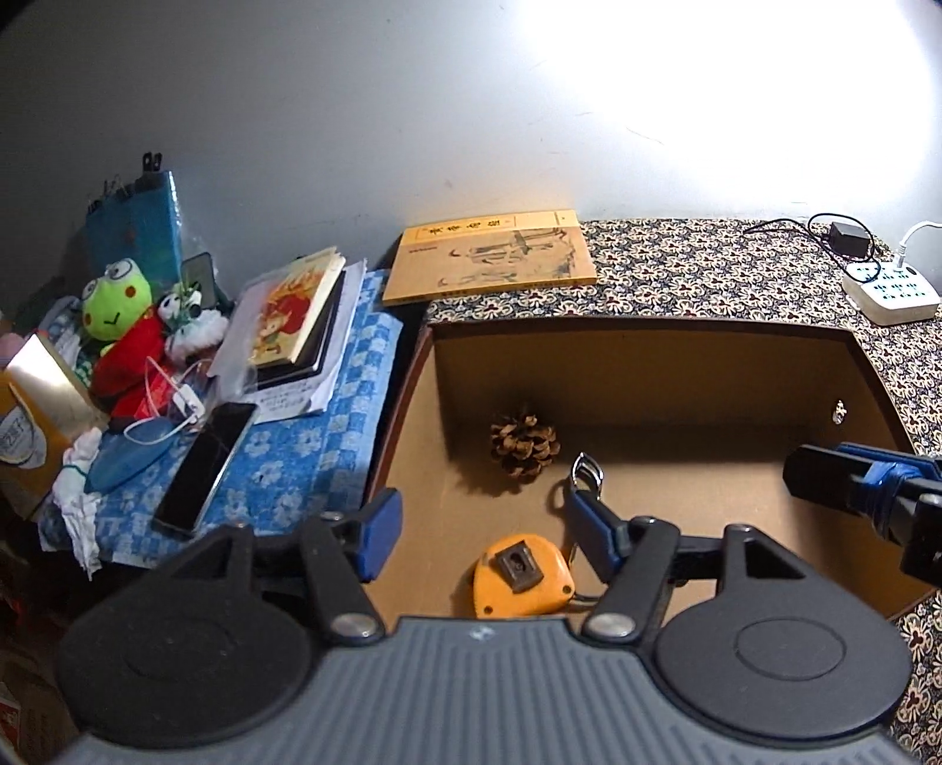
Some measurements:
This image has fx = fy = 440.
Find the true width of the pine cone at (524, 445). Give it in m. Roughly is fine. I'd estimate 0.05 m.
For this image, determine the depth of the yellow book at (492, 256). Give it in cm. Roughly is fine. I'd say 53 cm.
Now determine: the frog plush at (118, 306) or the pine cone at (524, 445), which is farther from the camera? I think the frog plush.
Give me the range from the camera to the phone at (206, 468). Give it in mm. About 381 mm from the camera.
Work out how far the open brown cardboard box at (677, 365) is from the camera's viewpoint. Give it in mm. Maybe 290 mm.
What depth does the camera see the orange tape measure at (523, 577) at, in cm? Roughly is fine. The camera is 25 cm from the orange tape measure at (523, 577).
